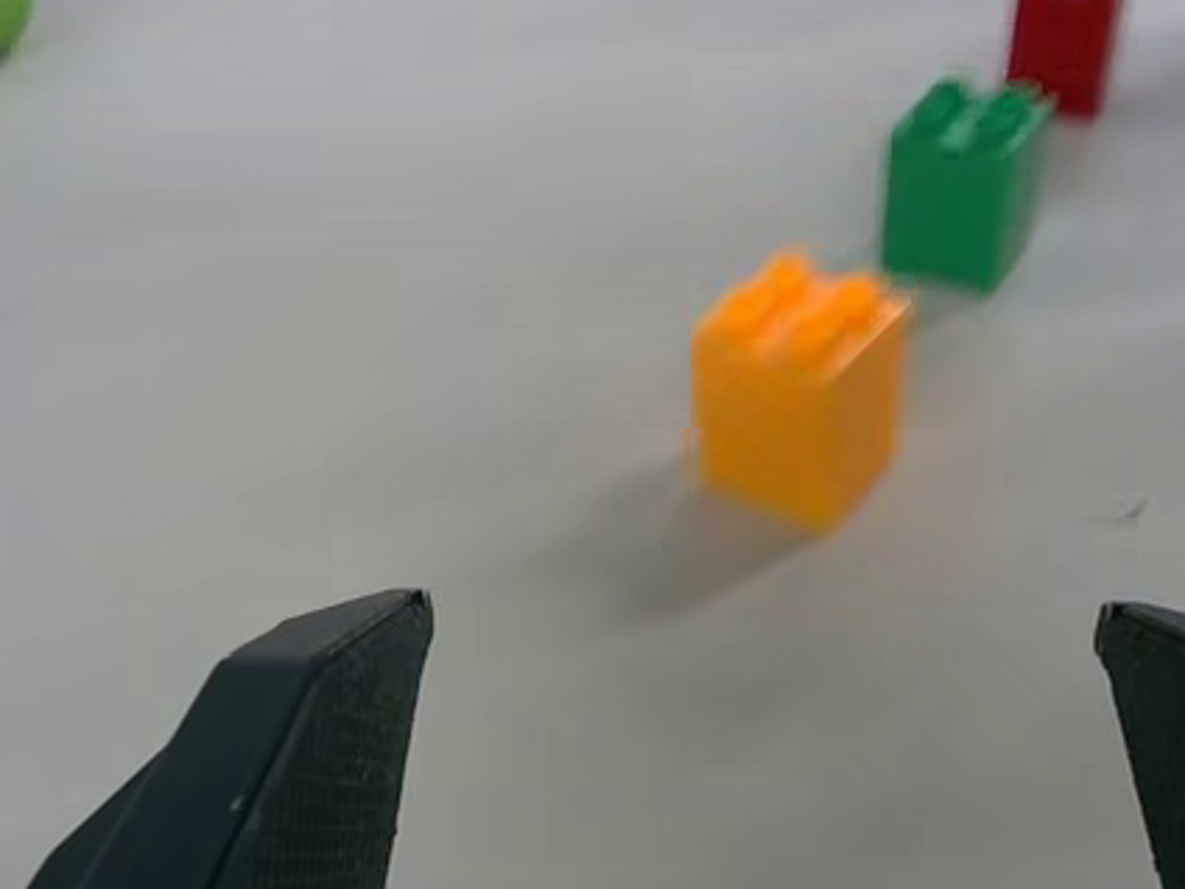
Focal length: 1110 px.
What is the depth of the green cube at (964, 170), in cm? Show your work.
Physical size ≈ 4.8 cm
Edge pixels: (949, 281), (976, 93)
Apparent size = sqrt((976 - 949)^2 + (281 - 93)^2) = 190 px
Distance = focal length * physical size / apparent size = 1110 * 4.8 / 190 = 28.0 cm
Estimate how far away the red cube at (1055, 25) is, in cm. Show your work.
Physical size ≈ 3.0 cm
Edge pixels: (1015, 17), (1114, 39)
Apparent size = sqrt((1114 - 1015)^2 + (39 - 17)^2) = 101 px
Distance = focal length * physical size / apparent size = 1110 * 3.0 / 101 = 33.0 cm
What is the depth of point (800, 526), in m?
0.22
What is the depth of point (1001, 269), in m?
0.27
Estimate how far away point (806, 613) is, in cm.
20.2
